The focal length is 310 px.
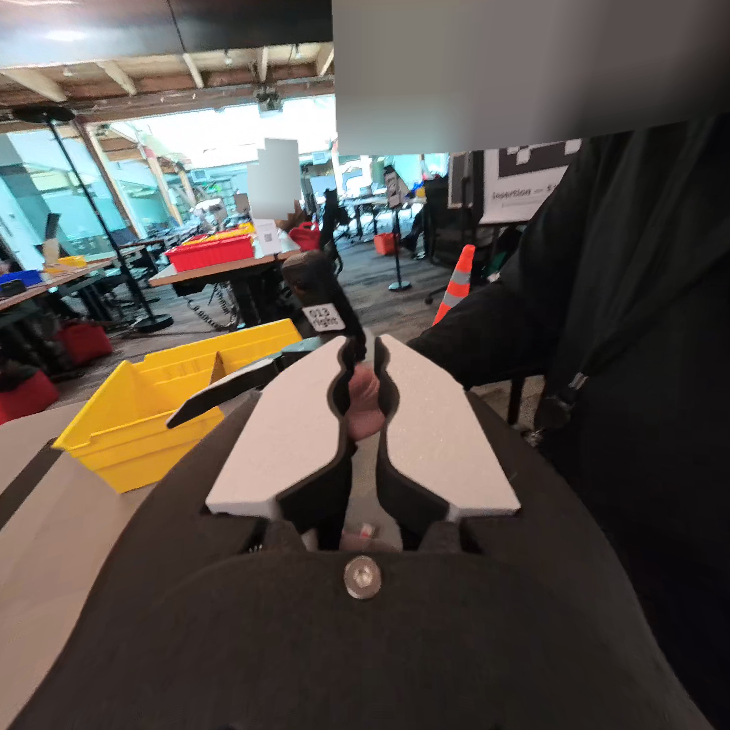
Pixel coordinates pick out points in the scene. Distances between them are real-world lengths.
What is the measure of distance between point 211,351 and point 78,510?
272 millimetres

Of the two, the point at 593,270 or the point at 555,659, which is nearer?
the point at 555,659

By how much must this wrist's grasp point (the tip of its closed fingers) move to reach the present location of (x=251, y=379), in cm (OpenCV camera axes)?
(-9.9, 2.3, 12.3)

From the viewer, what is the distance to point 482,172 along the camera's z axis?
23.61 inches

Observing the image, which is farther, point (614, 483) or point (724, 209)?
point (614, 483)

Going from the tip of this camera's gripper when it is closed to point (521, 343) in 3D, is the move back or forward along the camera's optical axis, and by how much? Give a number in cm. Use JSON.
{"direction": "forward", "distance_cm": 25.1}

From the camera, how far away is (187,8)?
9.195ft

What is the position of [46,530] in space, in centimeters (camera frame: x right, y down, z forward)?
(-37.5, 19.5, 36.1)

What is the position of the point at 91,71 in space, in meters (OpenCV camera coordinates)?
(-4.140, -4.439, 4.635)

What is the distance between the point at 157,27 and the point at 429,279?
3.484m

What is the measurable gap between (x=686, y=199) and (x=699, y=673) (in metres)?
0.293

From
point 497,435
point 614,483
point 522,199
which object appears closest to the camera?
point 497,435

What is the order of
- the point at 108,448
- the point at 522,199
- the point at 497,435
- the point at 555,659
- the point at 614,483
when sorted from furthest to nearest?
the point at 522,199, the point at 108,448, the point at 614,483, the point at 497,435, the point at 555,659

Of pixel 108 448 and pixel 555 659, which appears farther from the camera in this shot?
pixel 108 448

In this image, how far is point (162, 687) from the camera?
39 mm

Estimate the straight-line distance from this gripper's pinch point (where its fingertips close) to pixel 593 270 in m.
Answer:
0.235

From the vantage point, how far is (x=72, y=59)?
2.837m

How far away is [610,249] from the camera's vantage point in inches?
9.49

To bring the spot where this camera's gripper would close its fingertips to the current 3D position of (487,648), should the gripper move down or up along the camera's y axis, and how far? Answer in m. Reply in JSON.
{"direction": "down", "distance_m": 0.049}

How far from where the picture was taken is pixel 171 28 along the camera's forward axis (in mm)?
2873

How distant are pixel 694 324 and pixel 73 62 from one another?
4.834 metres

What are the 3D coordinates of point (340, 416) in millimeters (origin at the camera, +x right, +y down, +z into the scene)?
(-8, 17, 98)

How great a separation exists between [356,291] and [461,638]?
353.1 cm

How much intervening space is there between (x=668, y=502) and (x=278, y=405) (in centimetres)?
27.2

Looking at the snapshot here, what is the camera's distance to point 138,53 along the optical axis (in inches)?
115.32

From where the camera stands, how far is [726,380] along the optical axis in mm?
180

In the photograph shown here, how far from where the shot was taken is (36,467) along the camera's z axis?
1.527 ft
